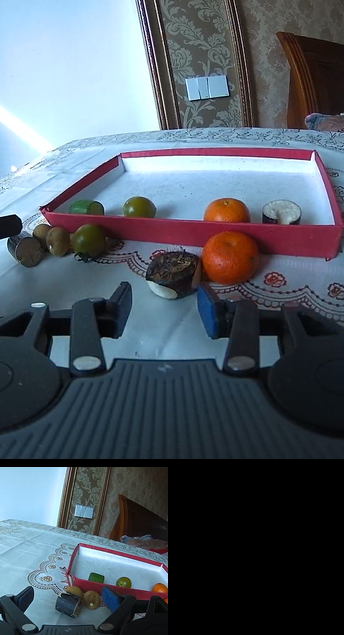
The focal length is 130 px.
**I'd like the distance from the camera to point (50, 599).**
207 mm

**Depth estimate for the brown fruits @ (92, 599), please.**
203 mm

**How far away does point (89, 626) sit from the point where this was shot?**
58 mm

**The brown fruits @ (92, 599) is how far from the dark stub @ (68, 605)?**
46 mm

